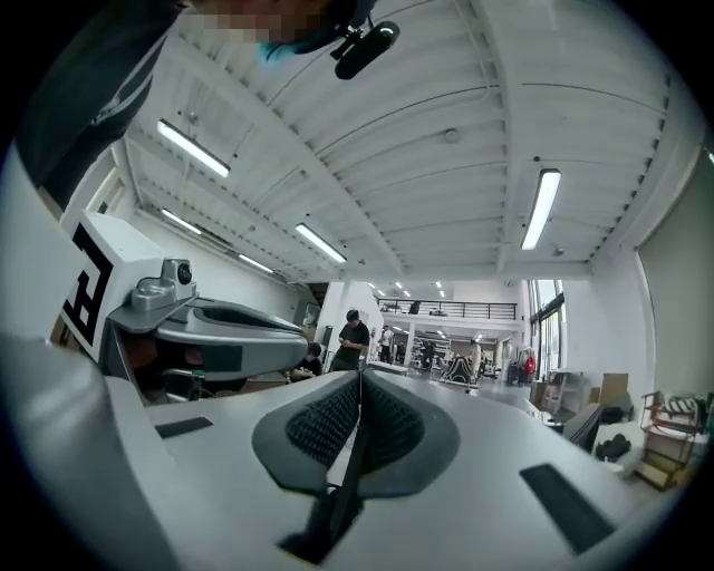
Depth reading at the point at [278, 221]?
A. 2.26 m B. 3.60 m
B
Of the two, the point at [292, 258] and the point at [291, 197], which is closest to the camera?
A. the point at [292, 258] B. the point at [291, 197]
B
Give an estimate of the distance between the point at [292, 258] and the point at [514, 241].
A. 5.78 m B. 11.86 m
A
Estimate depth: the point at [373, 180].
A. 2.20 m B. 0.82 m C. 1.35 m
A
